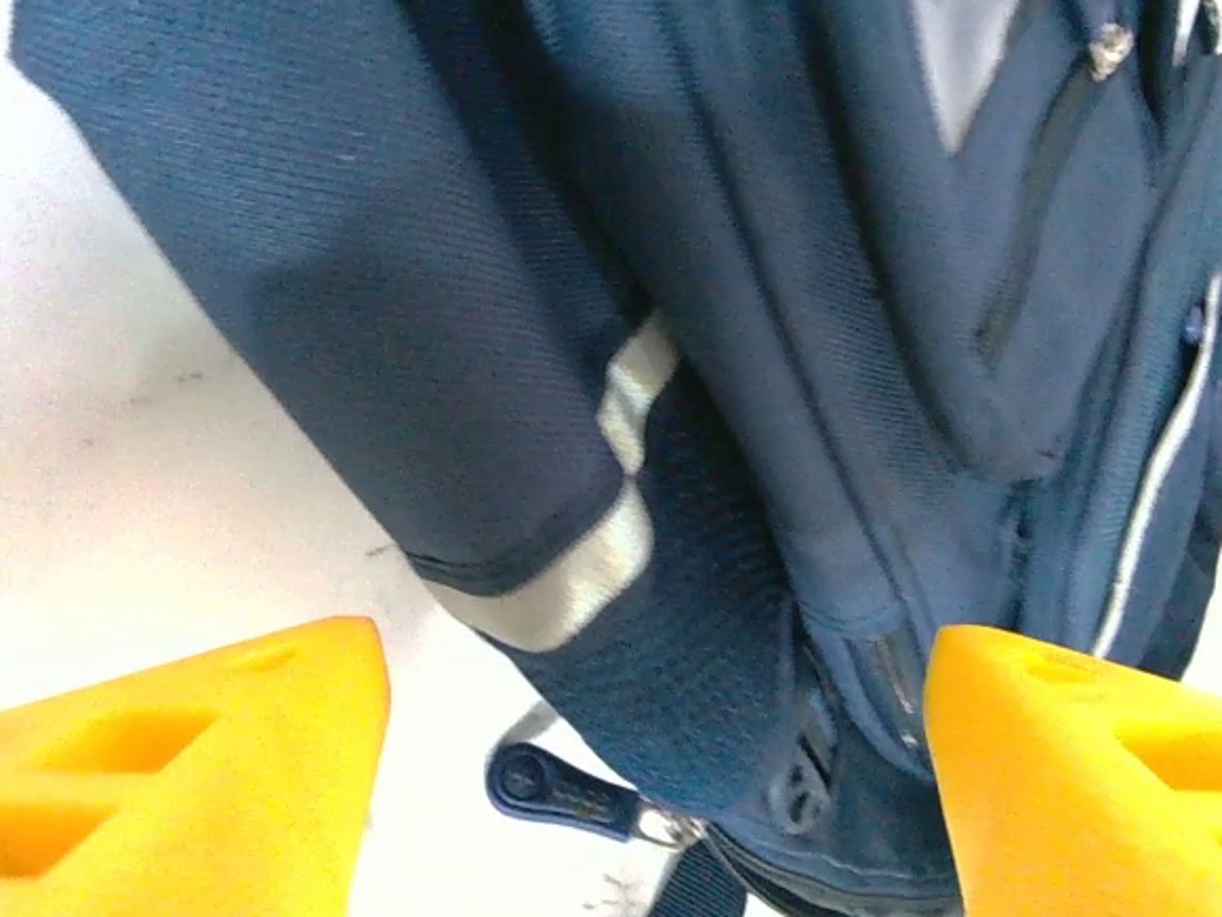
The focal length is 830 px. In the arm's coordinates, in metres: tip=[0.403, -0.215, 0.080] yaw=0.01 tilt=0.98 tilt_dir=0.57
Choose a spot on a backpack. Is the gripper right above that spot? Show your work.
Backpack: at (739, 276)
Spot straight below the gripper: (548, 631)
Gap right in the image ≈ 0.020 m
Gap up in the image ≈ 0.047 m
Image right, in the arm's axes = (cos(yaw), sin(yaw)) = (cos(0.01), sin(0.01)) = (1.000, 0.010)
Image up, in the arm's axes = (-sin(yaw), cos(yaw)) = (-0.010, 1.000)
Move = gap right × image right + gap up × image up = 0.020 × (1.000, 0.010) + 0.047 × (-0.010, 1.000) = (0.020, 0.047) m
Target = tip + move = (0.403, -0.215) + (0.020, 0.047) = (0.423, -0.168) m
Distance to move = √(0.020² + 0.047²) = 0.051 m
Lined up (within 0.02 m)? 0.051 ≥ 0.02, so no
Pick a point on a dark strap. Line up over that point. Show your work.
Dark strap: at (701, 886)
Spot straight below the gripper: (548, 631)
Gap right in the image ≈ 0.091 m
Gap up in the image ≈ -0.098 m
Image right, in the arm's axes = (cos(yaw), sin(yaw)) = (cos(0.01), sin(0.01)) = (1.000, 0.010)
Image up, in the arm's axes = (-sin(yaw), cos(yaw)) = (-0.010, 1.000)
Move = gap right × image right + gap up × image up = 0.091 × (1.000, 0.010) + (-0.098) × (-0.010, 1.000) = (0.092, -0.097) m
Target = tip + move = (0.403, -0.215) + (0.092, -0.097) = (0.495, -0.312) m
Distance to move = √(0.092² + (-0.097)²) = 0.134 m
Lined up before moving (within 0.02 m)? 0.134 ≥ 0.02, so no
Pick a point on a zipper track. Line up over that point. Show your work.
Zipper track: at (1075, 102)
Spot straight below the gripper: (548, 631)
Gap right in the image ≈ 0.117 m
Gap up in the image ≈ 0.090 m
Image right, in the arm's axes = (cos(yaw), sin(yaw)) = (cos(0.01), sin(0.01)) = (1.000, 0.010)
Image up, in the arm's axes = (-sin(yaw), cos(yaw)) = (-0.010, 1.000)
Move = gap right × image right + gap up × image up = 0.117 × (1.000, 0.010) + 0.090 × (-0.010, 1.000) = (0.116, 0.091) m
Target = tip + move = (0.403, -0.215) + (0.116, 0.091) = (0.519, -0.124) m
Distance to move = √(0.116² + 0.091²) = 0.147 m
Lined up before moving (within 0.02 m)? 0.147 ≥ 0.02, so no
